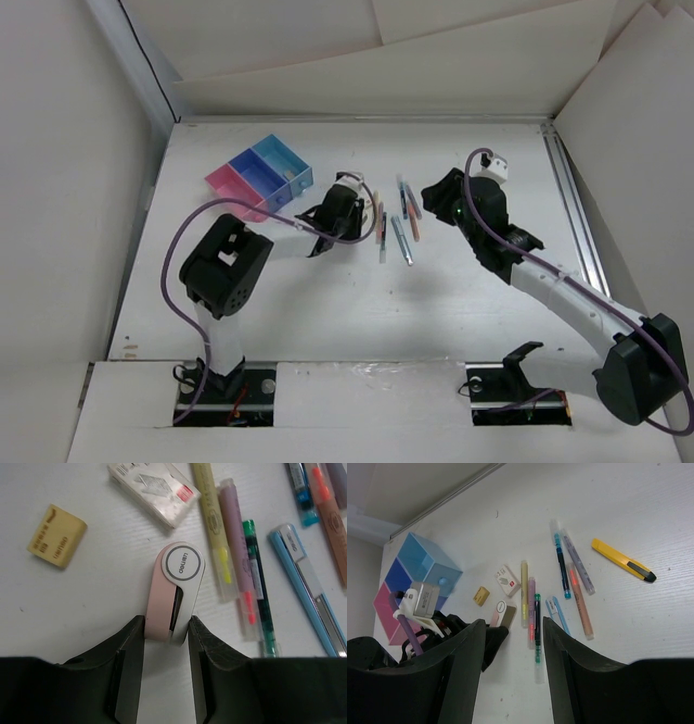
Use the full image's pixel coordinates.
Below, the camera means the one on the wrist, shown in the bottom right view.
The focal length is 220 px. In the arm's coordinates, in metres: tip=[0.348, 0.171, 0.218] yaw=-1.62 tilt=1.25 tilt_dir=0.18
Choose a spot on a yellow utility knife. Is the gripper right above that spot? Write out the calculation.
Yellow utility knife: pixel (622, 559)
Spot straight below the gripper: (596, 641)
Error right in the image ≈ 0.052 m
Error up in the image ≈ 0.107 m
Image right, in the arm's axes = (cos(yaw), sin(yaw)) = (cos(-1.62), sin(-1.62)) = (-0.049, -0.999)
Image up, in the arm's axes = (-sin(yaw), cos(yaw)) = (0.999, -0.049)
Move = error right * image right + error up * image up = 0.052 * (-0.049, -0.999) + 0.107 * (0.999, -0.049) = (0.104, -0.057) m
Target = tip + move = (0.348, 0.171) + (0.104, -0.057) = (0.452, 0.114) m
Distance to move = sqrt(0.104^2 + (-0.057)^2) = 0.119 m
Lined up (within 0.02 m)? 0.119 >= 0.02, so no
